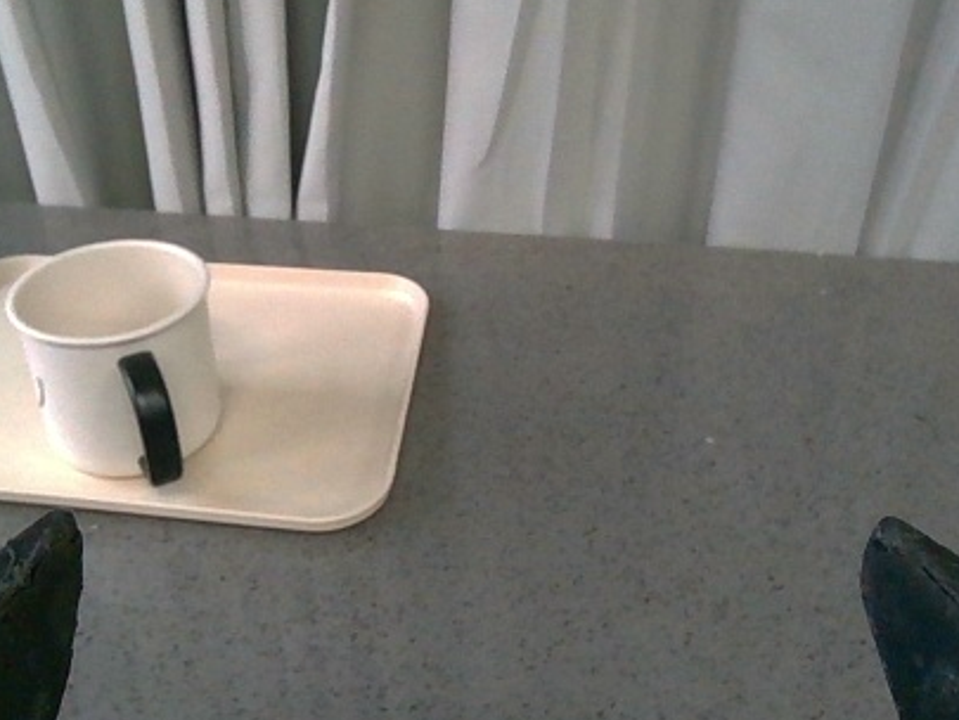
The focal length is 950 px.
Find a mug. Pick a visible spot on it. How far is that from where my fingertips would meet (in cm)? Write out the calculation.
Where the fingertips would meet: at (470, 542), depth ≈ 10.0 cm
Mug: at (119, 420), depth ≈ 43.9 cm
Forward = object depth - fingertip depth = 43.9 - 10.0 = 33.9 cm
Right of the fingertips ≈ -13.7 cm
Down from the fingertips ≈ 1.9 cm
Straight-line distance = √(forward² + right² + down²) = √(33.9² + (-13.7)² + 1.9²) = 36.6 cm
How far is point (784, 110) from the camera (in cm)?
58.7
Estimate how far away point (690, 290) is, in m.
0.62
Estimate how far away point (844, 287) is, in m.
0.62
